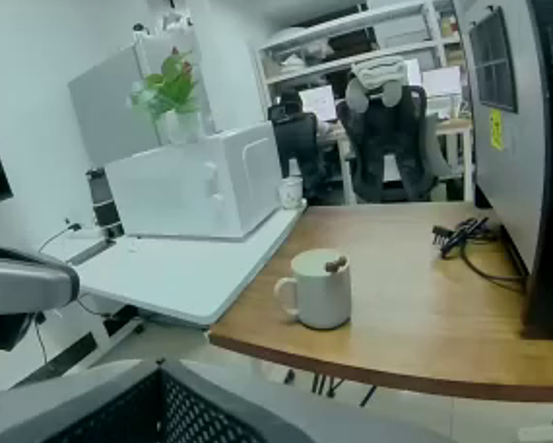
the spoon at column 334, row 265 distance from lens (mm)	398
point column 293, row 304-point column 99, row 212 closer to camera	point column 293, row 304
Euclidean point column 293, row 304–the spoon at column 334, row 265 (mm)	98
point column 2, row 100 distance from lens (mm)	875
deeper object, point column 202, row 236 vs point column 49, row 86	point column 49, row 86
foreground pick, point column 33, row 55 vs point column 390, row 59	point column 33, row 55
